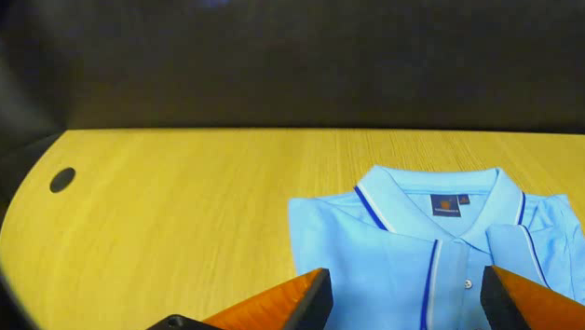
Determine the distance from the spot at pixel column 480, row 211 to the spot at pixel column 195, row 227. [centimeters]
about 25.7 centimeters
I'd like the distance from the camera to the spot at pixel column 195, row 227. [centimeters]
about 24.7 centimeters
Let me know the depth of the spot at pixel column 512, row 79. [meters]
about 0.279 meters
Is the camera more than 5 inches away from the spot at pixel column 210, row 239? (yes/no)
yes
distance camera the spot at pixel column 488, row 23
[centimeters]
about 24.1 centimeters
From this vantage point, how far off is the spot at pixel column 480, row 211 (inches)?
about 9.0 inches
